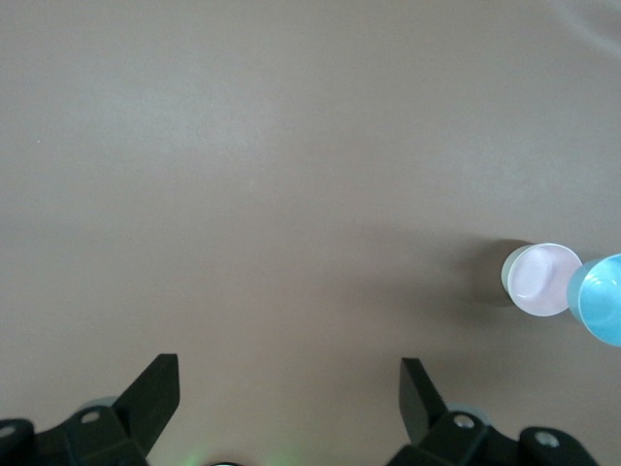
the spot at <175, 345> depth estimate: 66.0 cm
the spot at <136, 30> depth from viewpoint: 57.7 cm
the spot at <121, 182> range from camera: 61.4 cm
